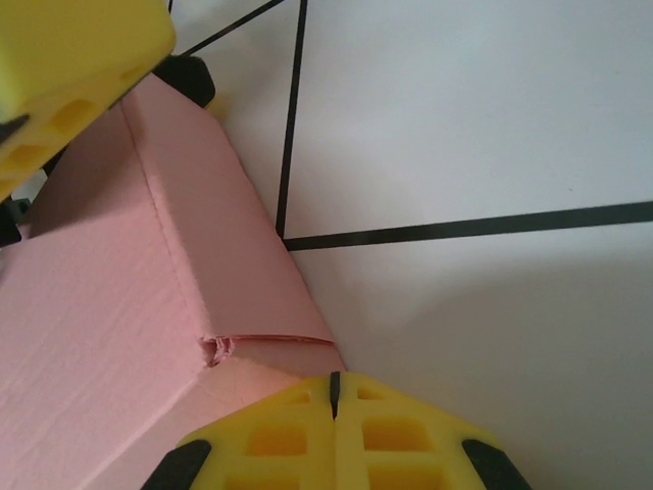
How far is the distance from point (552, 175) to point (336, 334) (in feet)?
0.21

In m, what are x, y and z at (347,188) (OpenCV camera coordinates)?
(0.006, -0.018, 0.116)

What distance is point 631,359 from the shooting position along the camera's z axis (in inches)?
2.76

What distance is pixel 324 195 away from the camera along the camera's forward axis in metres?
0.12

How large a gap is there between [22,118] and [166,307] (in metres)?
0.04

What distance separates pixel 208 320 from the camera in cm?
7.6

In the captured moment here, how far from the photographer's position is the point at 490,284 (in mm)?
87

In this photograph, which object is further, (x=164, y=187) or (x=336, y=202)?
(x=336, y=202)

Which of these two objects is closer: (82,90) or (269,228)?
(82,90)

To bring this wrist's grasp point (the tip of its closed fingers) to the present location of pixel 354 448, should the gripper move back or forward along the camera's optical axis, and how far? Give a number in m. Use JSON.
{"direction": "back", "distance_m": 0.033}

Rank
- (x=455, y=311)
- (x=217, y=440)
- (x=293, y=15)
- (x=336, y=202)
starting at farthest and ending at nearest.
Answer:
(x=293, y=15) → (x=336, y=202) → (x=455, y=311) → (x=217, y=440)

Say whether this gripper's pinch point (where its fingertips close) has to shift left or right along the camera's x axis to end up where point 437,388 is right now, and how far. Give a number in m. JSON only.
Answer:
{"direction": "right", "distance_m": 0.023}

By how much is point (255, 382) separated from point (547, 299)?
6.1 cm

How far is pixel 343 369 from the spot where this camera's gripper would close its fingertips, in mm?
11

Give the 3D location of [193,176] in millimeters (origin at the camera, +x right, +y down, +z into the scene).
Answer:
(-37, -20, 111)

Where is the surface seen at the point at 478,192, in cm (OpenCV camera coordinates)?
(3.5, -1.3, 9.3)

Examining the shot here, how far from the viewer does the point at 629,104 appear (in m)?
0.08

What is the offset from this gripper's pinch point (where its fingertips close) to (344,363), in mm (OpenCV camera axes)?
(3, -5, 12)

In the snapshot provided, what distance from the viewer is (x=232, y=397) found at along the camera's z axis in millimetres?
81

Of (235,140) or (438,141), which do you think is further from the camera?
(235,140)

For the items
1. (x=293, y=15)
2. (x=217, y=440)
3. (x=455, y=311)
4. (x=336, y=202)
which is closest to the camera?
(x=217, y=440)

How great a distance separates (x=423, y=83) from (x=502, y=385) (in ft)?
0.26

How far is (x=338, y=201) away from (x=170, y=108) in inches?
2.52

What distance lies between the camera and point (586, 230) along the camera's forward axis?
7.8 cm

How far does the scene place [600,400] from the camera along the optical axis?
0.234 ft

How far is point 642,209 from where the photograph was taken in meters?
0.07

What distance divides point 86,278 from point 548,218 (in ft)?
0.37
